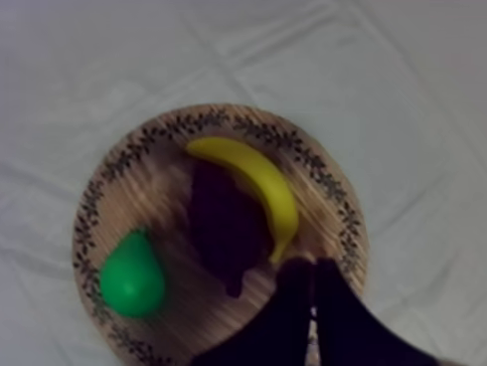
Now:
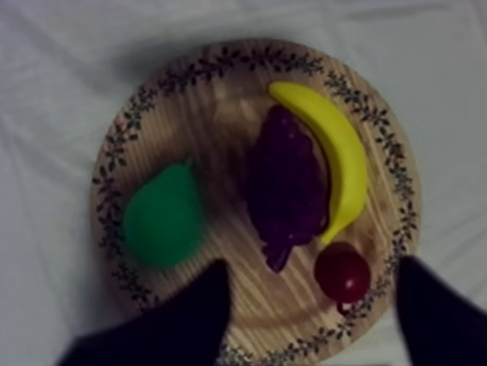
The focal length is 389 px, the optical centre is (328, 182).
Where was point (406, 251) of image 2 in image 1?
[358, 247]
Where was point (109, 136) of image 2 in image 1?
[77, 227]
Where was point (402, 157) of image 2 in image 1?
[323, 166]
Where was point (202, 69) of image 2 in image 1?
[131, 152]
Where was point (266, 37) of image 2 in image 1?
[174, 108]
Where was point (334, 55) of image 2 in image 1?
[235, 101]
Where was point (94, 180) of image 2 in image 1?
[75, 265]
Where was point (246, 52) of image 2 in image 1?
[162, 126]
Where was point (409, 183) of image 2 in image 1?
[339, 186]
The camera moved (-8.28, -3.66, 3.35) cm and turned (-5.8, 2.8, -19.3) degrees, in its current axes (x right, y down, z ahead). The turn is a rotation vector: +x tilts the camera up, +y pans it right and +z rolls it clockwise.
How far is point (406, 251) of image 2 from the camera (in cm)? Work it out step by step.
In image 1: (358, 247)
Lens distortion: small
Corrected for the turn = (358, 247) rotated by (5.8, -2.8, 19.3) degrees = (323, 211)
Disparity in x = 323 - 406 = -83 px
Pixels from centre = 323 - 328 = -5 px
Depth = (focal length * move right - pixels from centre * move ahead) / disparity = (389 * (-8.28) - (-5) * 3.35) / (-83) = (-3220.92 - (-16.75)) / (-83) = -3204.17 / (-83) = 38.6 cm
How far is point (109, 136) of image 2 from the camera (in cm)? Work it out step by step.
In image 1: (77, 227)
Lens distortion: too large to triangulate
Estimated depth ≈ 28.1 cm
